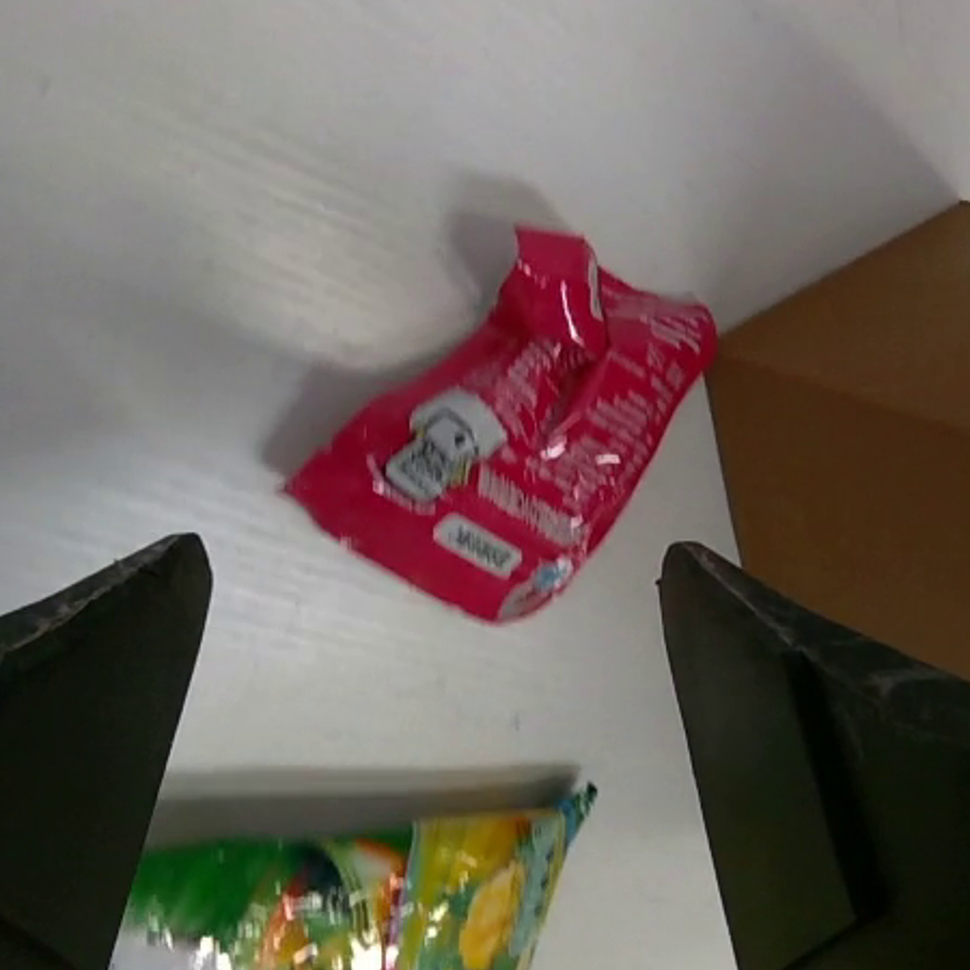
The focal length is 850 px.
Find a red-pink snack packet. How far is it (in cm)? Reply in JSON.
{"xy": [483, 475], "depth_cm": 19.3}
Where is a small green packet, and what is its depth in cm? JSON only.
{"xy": [445, 895], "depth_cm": 22.4}
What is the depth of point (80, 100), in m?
0.153
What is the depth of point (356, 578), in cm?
21.1
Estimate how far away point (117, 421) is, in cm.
17.3
